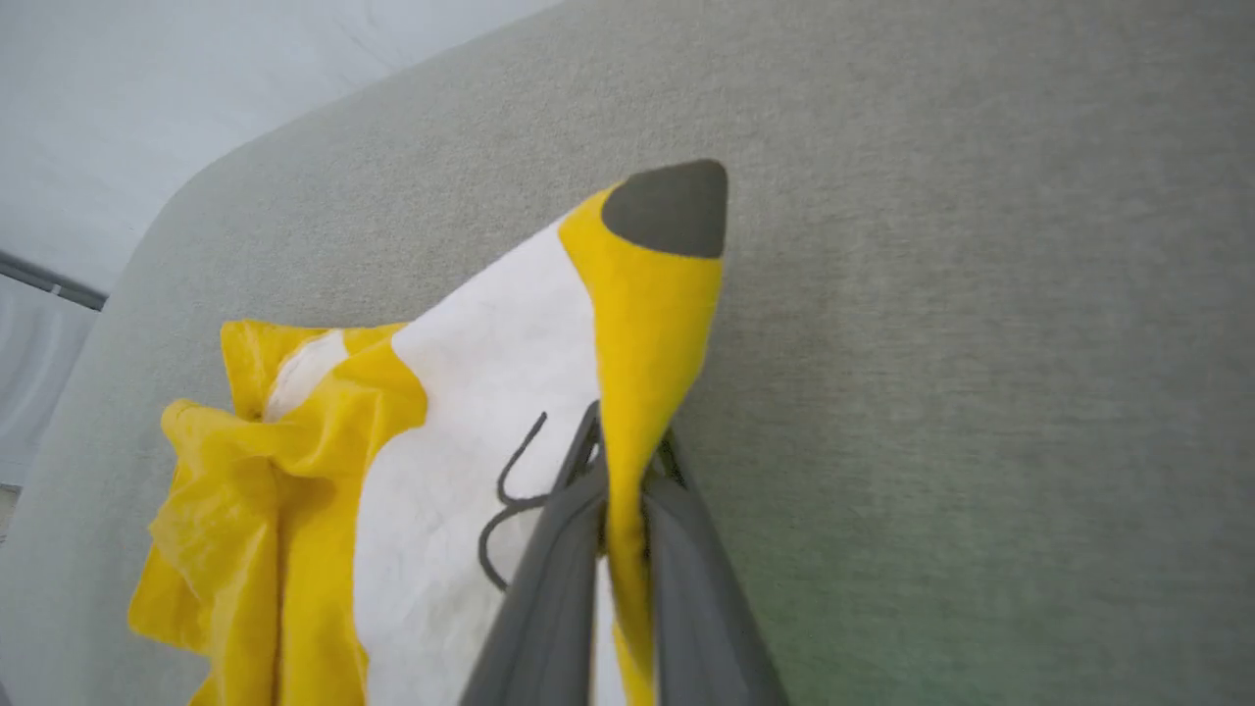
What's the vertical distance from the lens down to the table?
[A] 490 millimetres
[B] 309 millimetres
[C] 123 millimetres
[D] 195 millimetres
[C]
